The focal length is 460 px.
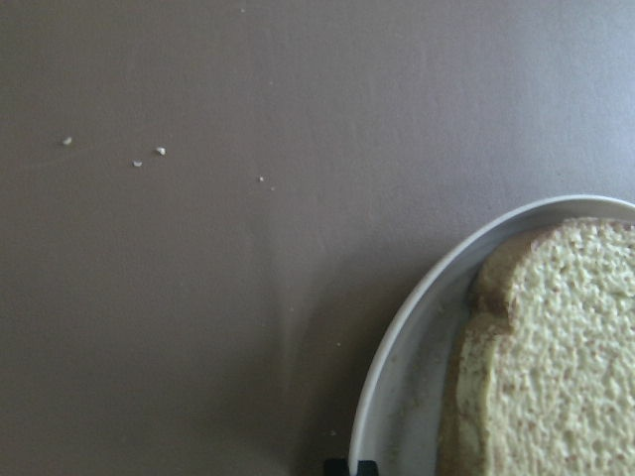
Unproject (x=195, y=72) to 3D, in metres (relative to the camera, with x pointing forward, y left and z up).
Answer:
(0.161, 0.043, 0.059)

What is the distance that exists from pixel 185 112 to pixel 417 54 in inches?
3.86

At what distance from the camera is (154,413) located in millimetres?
150

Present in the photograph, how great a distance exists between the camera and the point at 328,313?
6.71 inches

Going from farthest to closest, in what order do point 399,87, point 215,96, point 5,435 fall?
1. point 399,87
2. point 215,96
3. point 5,435

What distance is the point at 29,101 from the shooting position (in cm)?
14.3

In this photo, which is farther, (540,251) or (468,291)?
(468,291)

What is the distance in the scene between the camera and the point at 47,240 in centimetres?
14.3

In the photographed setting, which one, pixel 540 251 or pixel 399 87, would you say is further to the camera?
pixel 399 87

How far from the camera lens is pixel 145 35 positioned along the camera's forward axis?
15.6 centimetres

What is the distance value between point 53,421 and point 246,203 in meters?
0.091

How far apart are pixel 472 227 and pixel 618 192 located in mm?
87

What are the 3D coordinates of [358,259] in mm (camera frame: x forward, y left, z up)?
(176, -16, -7)

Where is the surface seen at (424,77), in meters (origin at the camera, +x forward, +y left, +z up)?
(0.191, -0.044, 0.067)

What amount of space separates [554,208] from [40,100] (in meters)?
0.183

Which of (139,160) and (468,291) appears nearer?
(139,160)

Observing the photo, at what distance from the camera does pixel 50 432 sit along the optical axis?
0.457ft

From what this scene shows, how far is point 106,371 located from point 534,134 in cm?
19.7

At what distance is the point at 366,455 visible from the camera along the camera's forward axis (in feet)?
0.526

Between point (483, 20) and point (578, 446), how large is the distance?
0.172 m

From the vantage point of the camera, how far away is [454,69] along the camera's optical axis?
0.644 feet

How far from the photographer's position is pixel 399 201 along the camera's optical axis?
0.183 meters

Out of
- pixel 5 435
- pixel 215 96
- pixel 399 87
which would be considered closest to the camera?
pixel 5 435
